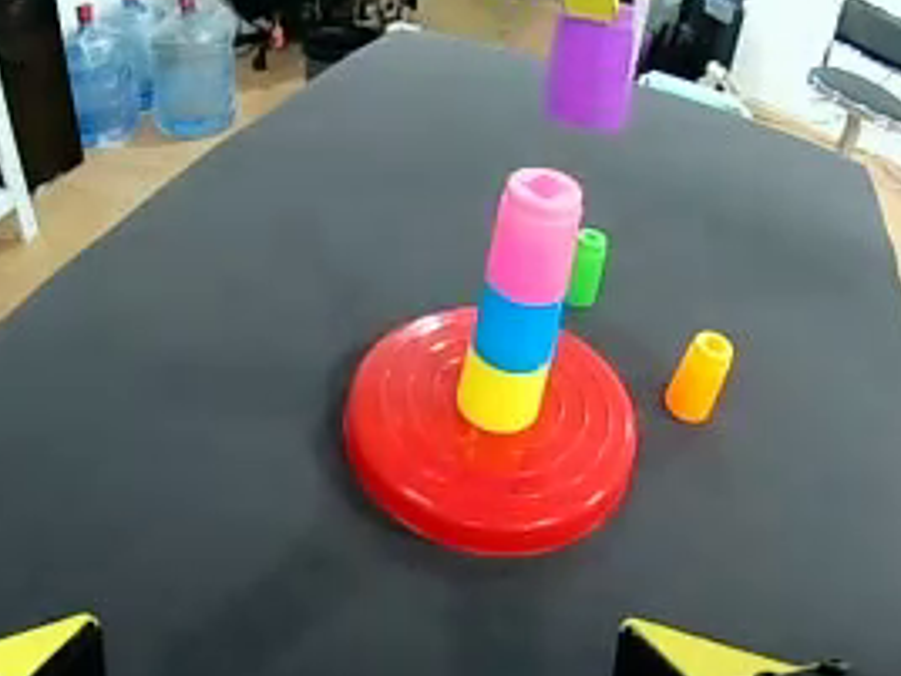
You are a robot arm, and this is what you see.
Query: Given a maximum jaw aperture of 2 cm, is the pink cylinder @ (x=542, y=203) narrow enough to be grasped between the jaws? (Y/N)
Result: N
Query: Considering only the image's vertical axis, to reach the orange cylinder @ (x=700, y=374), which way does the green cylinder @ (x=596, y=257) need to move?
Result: down
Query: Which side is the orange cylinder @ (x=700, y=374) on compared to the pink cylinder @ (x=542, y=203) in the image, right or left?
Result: right
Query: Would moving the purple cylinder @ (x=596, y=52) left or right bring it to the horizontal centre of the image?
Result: left
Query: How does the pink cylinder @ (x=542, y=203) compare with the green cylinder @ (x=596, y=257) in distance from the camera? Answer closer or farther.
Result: closer
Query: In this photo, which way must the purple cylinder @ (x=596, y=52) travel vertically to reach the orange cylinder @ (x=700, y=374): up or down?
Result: down
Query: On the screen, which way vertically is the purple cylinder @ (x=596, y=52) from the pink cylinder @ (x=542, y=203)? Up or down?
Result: up
